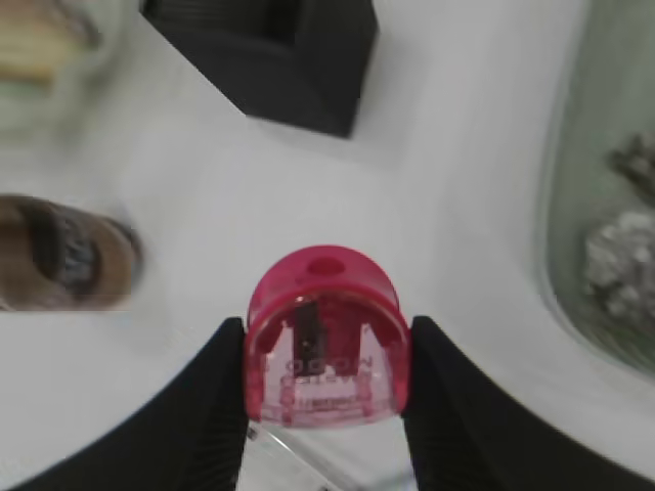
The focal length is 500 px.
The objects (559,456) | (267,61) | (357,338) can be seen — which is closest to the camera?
(559,456)

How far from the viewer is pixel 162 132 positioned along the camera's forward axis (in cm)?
33.5

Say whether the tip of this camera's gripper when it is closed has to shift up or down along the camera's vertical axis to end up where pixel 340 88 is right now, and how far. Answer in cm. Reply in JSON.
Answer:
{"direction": "up", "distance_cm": 9.7}

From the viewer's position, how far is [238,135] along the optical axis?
32.2 cm

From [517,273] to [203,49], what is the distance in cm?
19.3

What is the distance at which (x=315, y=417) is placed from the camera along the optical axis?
11.2 cm

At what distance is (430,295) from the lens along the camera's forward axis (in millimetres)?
278

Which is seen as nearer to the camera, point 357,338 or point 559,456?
point 559,456

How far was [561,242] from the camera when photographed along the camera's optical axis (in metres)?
0.266

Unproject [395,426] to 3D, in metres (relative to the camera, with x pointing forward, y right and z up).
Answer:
(0.273, 0.036, -0.108)

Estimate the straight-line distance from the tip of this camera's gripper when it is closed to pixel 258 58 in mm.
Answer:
140

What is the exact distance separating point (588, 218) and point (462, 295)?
0.077 m

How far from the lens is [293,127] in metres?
0.313

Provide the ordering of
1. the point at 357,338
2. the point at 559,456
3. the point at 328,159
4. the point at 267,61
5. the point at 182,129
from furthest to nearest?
1. the point at 182,129
2. the point at 328,159
3. the point at 267,61
4. the point at 357,338
5. the point at 559,456

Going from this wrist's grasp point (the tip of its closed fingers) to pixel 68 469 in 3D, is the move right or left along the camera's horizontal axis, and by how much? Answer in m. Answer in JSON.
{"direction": "left", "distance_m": 0.031}

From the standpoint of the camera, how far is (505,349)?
26.4 cm

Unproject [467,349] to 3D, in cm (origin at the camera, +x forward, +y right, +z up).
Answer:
(26.9, 7.3, -6.6)

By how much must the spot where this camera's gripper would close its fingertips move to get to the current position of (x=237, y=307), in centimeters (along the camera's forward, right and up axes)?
(18.5, -5.5, -2.4)

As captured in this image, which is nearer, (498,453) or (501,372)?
(498,453)

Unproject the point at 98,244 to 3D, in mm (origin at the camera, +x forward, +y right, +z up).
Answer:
(285, -130, -11)

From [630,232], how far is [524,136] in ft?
0.238

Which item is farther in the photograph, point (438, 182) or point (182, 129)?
point (182, 129)

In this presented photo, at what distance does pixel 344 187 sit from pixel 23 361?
0.804 feet

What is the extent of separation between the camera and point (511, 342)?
0.264 metres

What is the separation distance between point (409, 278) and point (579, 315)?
87 mm

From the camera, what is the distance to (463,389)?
0.086 metres

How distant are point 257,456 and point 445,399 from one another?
0.234m
